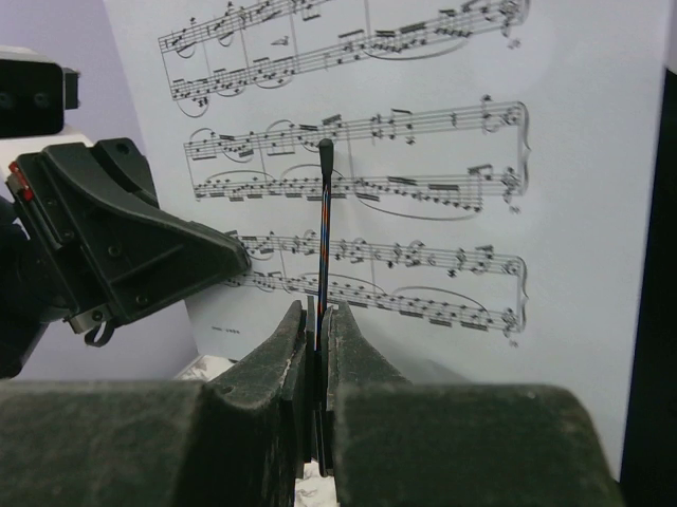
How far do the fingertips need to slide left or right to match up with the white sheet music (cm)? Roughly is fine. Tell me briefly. Looks like 5 centimeters to the right.
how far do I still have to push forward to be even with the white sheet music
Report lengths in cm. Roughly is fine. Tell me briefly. Around 3 centimeters to go.
